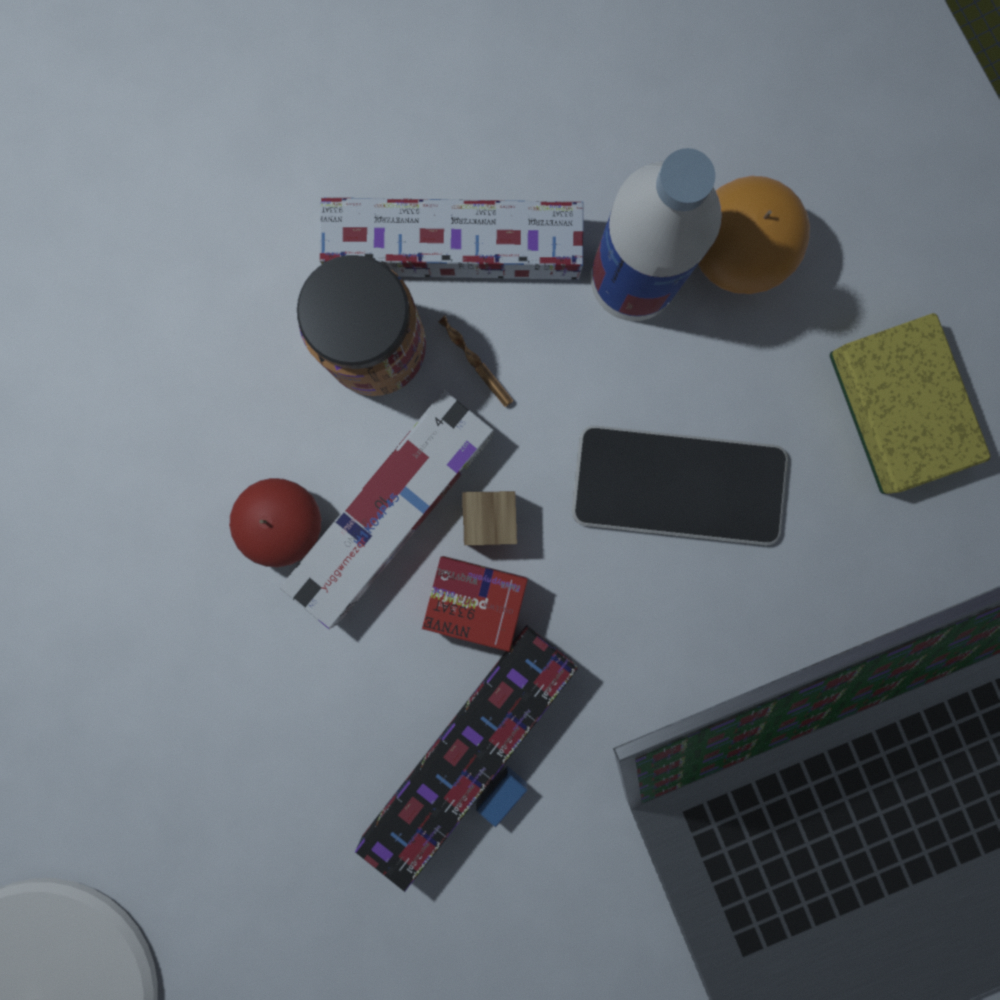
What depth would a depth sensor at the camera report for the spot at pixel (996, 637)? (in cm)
58.3 cm
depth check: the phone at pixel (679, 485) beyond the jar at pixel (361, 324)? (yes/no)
Yes
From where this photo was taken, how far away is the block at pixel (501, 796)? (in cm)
64.7 cm
